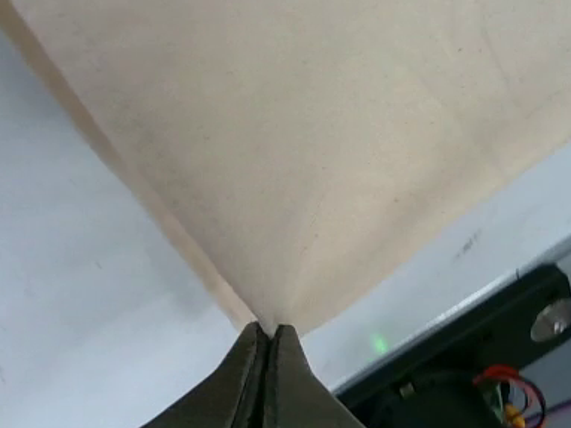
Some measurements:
Point (434, 206) lies at roughly 9.3 in from the camera.
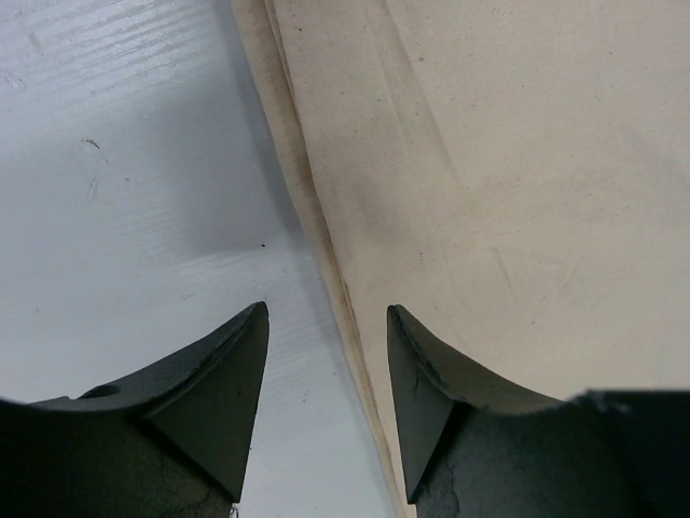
Point (237, 338) lies at roughly 4.2 in from the camera.
